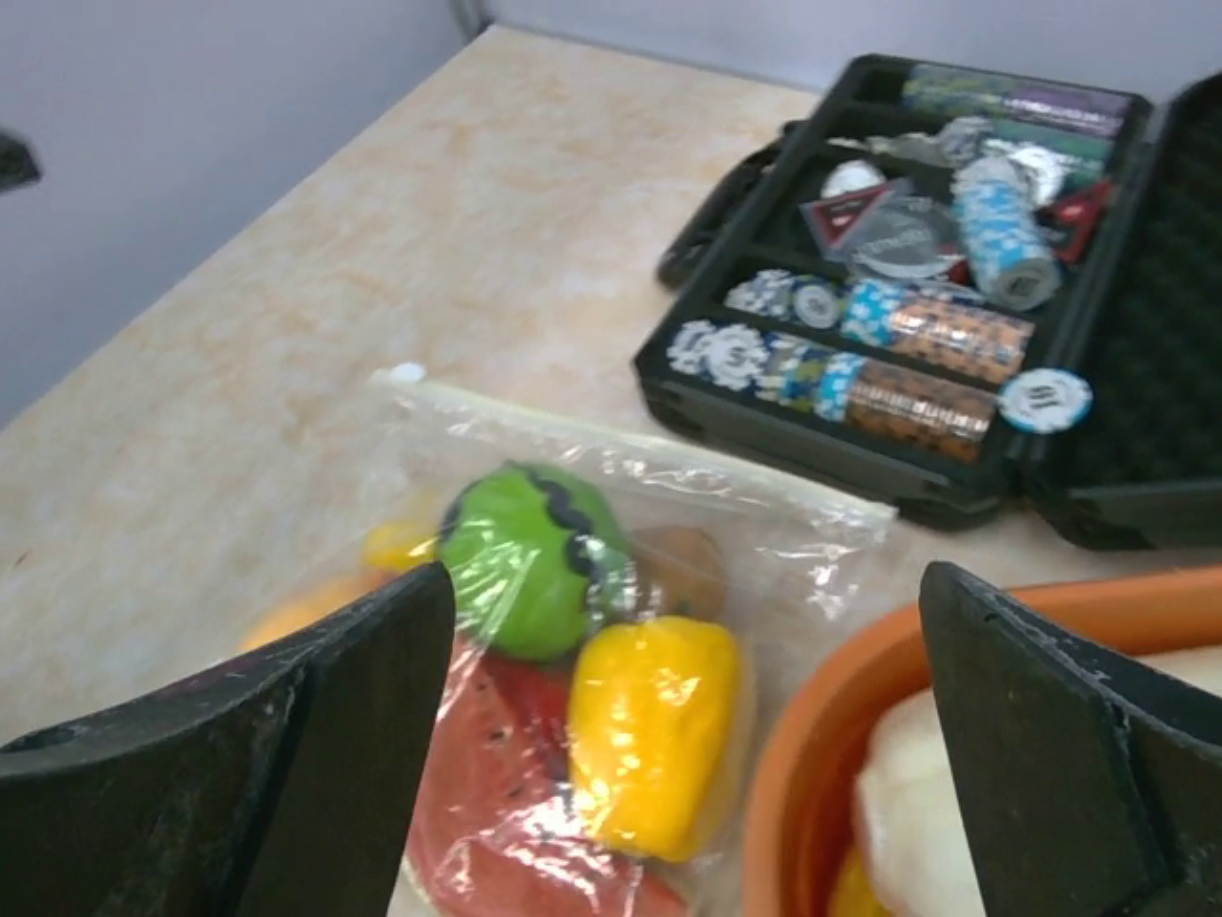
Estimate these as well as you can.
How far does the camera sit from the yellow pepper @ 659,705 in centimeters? 31.0 cm.
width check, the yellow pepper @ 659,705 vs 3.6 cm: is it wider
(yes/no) Yes.
